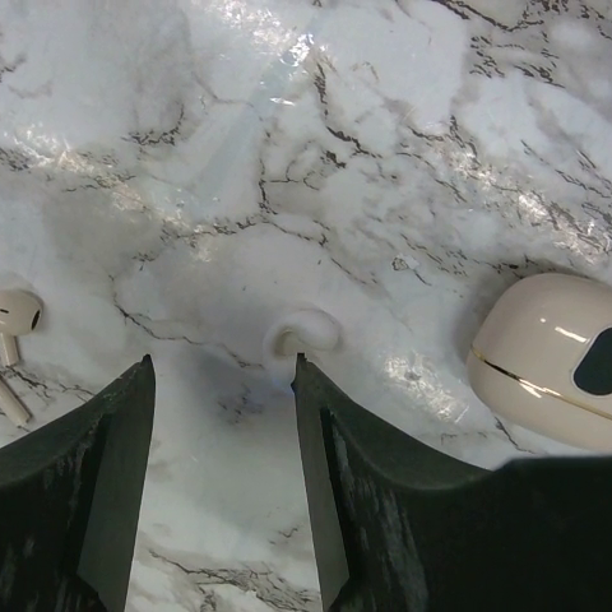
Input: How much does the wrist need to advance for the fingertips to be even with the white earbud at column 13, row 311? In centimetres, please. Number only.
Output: 2.6
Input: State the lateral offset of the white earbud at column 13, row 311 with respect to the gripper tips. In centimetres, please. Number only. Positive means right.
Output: -7.1
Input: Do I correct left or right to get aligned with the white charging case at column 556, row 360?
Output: right
